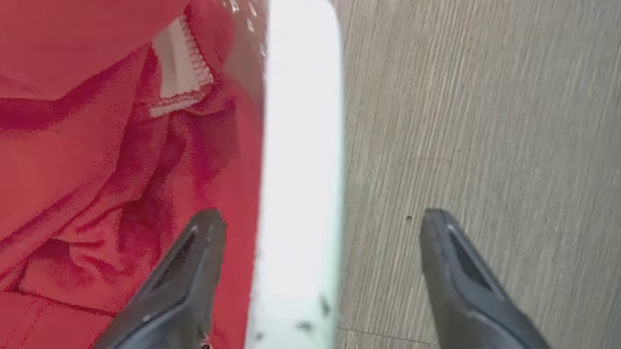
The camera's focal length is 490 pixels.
A string stretched from the spot at (x=387, y=164) to the spot at (x=527, y=128) would measure 6.1 cm.
A string stretched from the spot at (x=363, y=128) to the spot at (x=111, y=40) would measure 11.7 cm.
A string stretched from the spot at (x=251, y=83) to the spot at (x=233, y=174) would measure 3.5 cm.
The spot at (x=527, y=128) appears at a camera distance of 20.7 cm.
